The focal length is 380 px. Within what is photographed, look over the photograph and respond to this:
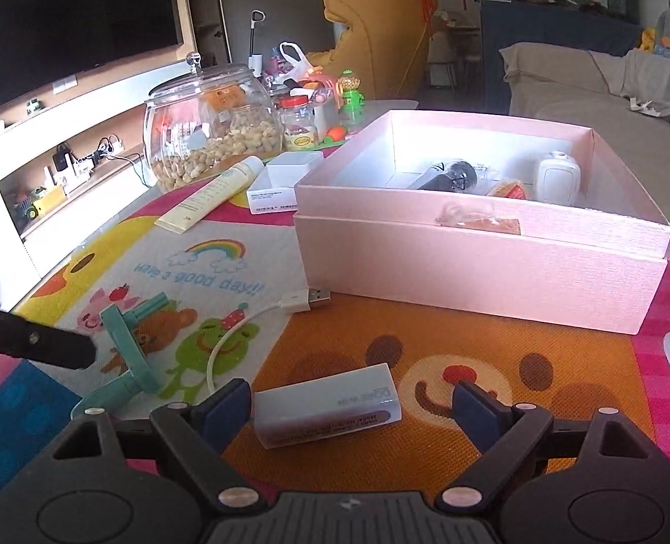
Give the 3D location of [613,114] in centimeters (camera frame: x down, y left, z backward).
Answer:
(-52.8, -88.3, -89.5)

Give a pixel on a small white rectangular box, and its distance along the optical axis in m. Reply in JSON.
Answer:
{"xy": [328, 406], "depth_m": 0.142}

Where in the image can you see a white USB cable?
[263,315]

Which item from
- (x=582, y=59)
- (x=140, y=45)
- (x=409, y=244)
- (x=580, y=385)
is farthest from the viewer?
(x=140, y=45)

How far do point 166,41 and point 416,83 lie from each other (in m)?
1.725

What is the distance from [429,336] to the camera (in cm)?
19.1

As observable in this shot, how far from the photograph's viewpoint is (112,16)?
1635 millimetres

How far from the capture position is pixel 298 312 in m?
0.222

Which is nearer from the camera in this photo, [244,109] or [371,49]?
[244,109]

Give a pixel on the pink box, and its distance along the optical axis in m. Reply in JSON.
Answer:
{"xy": [476, 254], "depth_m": 0.182}

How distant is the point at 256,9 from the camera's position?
2860 millimetres

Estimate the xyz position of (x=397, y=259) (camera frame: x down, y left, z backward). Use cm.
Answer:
(-0.7, -3.4, -20.2)

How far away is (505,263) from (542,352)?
5.0 centimetres

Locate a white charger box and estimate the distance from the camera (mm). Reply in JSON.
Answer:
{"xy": [284, 177], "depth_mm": 321}

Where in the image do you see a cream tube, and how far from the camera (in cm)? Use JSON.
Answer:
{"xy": [215, 193], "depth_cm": 35.8}

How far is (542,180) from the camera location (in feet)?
0.906

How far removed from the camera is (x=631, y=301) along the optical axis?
15.5 cm

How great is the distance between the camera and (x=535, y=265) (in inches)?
6.73

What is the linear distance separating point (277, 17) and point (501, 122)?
380.3 cm

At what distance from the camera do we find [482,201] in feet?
0.550

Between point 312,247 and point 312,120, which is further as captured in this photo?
point 312,120

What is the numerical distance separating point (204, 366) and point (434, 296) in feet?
0.436
